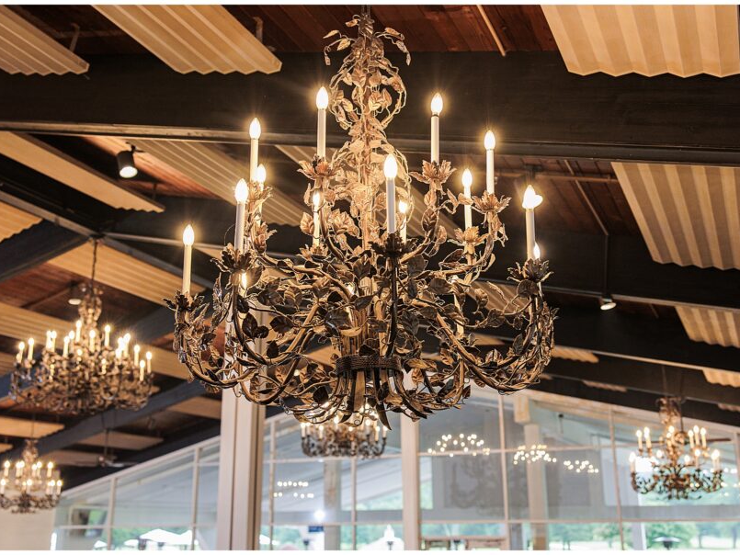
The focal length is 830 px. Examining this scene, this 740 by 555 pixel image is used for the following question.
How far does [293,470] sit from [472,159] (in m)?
9.50

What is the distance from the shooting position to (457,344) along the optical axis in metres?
2.21

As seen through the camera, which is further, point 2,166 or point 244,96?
point 2,166

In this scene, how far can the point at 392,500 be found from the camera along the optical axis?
12.4 meters

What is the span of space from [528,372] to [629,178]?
2.03m

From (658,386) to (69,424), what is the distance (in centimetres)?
944

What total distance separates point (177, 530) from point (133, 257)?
7.86 meters

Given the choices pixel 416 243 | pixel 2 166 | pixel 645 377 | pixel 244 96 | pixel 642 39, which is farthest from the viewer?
pixel 645 377

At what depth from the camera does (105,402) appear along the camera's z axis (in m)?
6.83

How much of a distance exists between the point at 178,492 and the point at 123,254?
767 centimetres

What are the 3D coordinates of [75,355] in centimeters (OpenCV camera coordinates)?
(-233, 61, 657)

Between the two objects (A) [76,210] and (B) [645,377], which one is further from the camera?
(B) [645,377]

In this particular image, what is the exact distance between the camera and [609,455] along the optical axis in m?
11.8

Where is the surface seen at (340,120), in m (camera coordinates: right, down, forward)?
(-0.09, -0.50, 2.63)

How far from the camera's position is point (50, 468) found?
1173cm

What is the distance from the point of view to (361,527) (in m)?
12.4

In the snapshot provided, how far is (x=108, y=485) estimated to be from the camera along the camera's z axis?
48.6 feet

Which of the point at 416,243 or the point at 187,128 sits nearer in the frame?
the point at 416,243

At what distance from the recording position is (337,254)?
2.16 m

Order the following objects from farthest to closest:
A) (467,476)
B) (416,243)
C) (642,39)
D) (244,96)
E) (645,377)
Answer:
1. (467,476)
2. (645,377)
3. (244,96)
4. (642,39)
5. (416,243)

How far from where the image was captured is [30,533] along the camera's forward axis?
15258 mm

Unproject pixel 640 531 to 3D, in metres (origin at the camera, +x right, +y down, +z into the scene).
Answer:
(3.67, 3.45, 11.23)

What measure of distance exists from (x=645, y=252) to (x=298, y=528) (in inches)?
348
